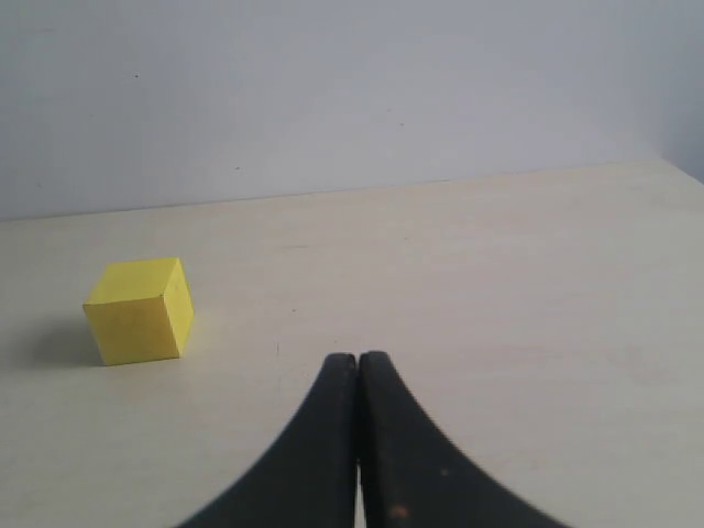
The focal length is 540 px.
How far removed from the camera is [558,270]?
0.476 meters

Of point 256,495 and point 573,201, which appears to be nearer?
point 256,495

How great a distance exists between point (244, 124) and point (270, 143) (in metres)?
0.036

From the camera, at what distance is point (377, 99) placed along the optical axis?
2.065ft

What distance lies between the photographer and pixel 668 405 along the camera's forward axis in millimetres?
337

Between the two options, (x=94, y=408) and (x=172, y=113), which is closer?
(x=94, y=408)

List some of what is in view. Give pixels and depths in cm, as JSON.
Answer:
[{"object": "yellow cube", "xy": [140, 309], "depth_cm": 39.3}]

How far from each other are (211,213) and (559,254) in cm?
39.0

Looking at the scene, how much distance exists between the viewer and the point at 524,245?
1.709 ft

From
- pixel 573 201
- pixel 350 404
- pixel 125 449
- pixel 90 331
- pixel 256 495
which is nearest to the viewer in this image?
pixel 256 495

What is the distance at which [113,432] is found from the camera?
351 mm

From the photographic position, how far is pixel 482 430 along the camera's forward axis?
329 mm

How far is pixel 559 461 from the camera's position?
1.007ft

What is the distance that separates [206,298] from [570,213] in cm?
37.7

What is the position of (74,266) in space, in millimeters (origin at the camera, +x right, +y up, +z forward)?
(-282, -25, 559)

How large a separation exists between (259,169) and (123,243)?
176 millimetres

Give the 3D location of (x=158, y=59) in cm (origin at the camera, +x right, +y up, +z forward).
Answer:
(-21.1, 20.0, 60.0)

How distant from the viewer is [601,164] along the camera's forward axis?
68.2 centimetres
